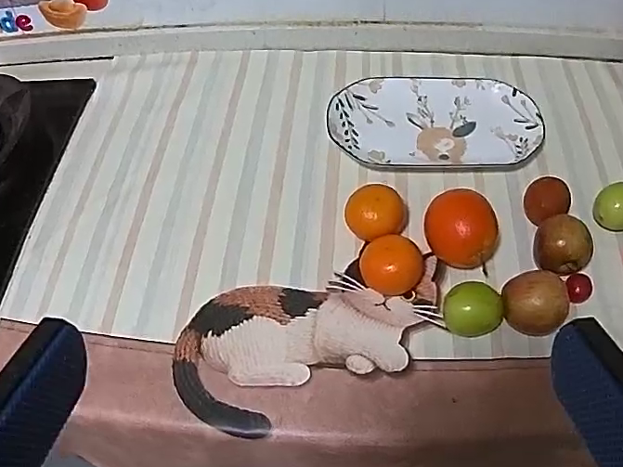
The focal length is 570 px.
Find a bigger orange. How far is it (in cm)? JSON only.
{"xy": [459, 218], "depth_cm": 55.4}
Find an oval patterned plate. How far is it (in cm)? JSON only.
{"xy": [382, 122], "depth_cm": 72.3}
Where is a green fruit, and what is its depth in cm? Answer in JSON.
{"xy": [469, 310], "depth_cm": 50.5}
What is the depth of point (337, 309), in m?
0.56
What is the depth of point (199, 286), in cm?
58.4
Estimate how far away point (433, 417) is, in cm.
47.5
